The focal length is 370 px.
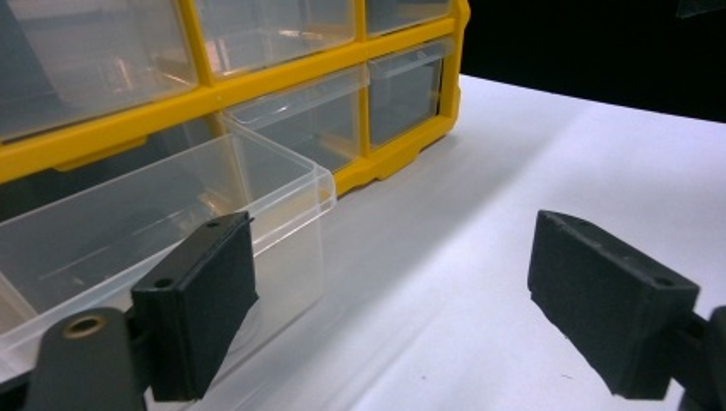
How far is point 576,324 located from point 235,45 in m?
0.209

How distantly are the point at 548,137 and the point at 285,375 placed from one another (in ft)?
1.173

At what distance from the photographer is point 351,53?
26.3cm

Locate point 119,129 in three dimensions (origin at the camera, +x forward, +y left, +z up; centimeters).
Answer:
(17.2, 11.4, 3.6)

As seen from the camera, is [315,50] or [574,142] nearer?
[315,50]

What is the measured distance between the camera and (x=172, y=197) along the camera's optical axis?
19.6 centimetres

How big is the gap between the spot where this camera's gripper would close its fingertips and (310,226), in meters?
0.071

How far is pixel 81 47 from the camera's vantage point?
0.157 metres

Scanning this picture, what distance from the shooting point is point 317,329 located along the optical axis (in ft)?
0.699

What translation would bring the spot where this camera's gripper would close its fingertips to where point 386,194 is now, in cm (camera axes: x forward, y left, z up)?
(20.9, -1.0, 1.7)

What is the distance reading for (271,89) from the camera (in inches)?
8.84

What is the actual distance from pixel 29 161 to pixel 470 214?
0.875 ft

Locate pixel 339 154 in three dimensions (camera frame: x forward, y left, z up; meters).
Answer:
(0.305, 0.019, 0.042)

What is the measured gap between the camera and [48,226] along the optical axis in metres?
0.166

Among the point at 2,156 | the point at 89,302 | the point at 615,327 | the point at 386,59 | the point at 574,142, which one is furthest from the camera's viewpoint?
the point at 574,142

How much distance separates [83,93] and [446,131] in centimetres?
31.4

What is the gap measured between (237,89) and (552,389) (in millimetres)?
227

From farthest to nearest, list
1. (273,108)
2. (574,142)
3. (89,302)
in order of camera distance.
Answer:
1. (574,142)
2. (273,108)
3. (89,302)

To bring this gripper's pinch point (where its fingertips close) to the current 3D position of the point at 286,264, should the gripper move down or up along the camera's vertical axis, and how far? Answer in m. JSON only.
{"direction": "down", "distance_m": 0.020}

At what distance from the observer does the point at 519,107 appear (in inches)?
18.65

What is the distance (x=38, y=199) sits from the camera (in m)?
0.167

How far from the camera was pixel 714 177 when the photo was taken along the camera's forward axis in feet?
1.077

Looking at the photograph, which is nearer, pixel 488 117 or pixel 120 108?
pixel 120 108

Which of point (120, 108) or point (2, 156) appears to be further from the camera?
point (120, 108)

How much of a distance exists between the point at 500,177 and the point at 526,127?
12.0cm

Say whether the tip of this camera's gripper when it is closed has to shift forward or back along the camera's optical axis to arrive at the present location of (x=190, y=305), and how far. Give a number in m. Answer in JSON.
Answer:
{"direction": "back", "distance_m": 0.046}

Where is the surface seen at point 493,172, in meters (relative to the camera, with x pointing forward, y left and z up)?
(0.348, -0.123, 0.032)
